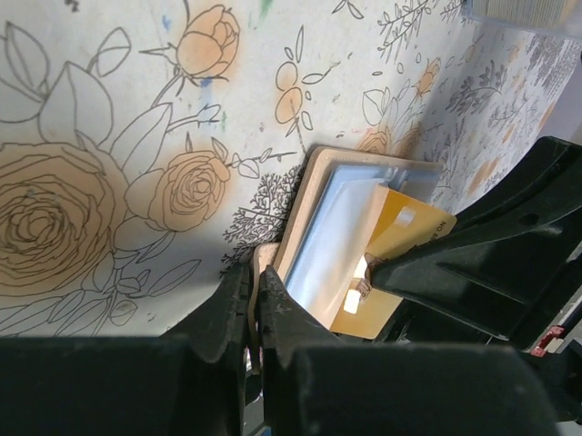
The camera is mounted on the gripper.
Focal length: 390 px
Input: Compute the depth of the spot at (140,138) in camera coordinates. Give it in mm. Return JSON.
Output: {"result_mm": 90}
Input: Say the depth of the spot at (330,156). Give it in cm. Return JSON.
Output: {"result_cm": 15.3}
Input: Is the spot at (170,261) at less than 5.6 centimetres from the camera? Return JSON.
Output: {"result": false}
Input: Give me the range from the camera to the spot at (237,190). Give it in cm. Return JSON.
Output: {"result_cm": 12.7}
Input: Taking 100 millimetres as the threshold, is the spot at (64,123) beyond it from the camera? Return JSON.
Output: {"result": false}
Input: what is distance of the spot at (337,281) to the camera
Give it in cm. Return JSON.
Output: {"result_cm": 20.3}
